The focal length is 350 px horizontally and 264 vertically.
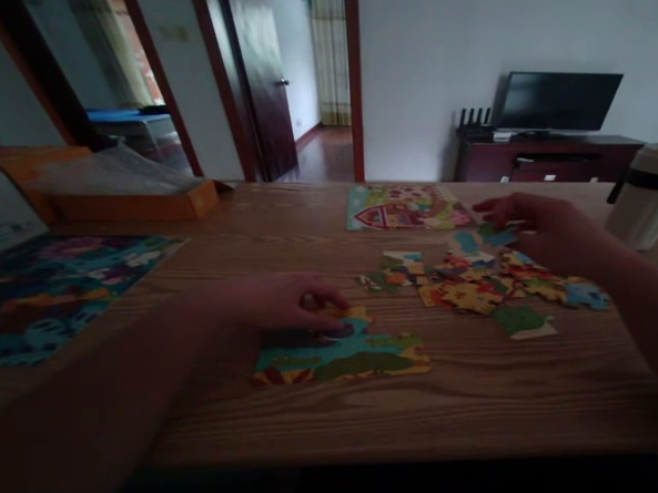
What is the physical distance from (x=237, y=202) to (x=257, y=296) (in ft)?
1.62

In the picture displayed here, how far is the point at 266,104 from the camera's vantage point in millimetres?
3028

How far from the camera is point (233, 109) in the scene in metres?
2.67

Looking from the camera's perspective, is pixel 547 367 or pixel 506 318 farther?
pixel 506 318

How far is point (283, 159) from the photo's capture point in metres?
3.42

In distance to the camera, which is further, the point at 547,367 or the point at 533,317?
the point at 533,317

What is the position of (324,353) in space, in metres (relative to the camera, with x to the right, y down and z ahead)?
(-0.003, 0.135, 0.330)

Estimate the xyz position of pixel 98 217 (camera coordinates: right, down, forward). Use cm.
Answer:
(-38.3, -6.2, 68.2)

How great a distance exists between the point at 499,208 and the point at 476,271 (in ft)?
0.52

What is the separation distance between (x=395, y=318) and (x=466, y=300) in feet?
0.29

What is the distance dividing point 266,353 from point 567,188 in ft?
3.06

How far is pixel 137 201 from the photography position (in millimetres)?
676

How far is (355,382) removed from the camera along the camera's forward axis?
0.956 feet

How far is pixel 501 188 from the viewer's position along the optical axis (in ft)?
2.73

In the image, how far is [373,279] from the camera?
17.47 inches

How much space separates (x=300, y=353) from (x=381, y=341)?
79 millimetres

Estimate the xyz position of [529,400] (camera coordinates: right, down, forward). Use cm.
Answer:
(16.5, 16.9, 25.5)

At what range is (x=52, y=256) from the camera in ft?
1.87

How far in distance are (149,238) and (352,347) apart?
438 mm

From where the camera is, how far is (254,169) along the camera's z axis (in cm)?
306.7
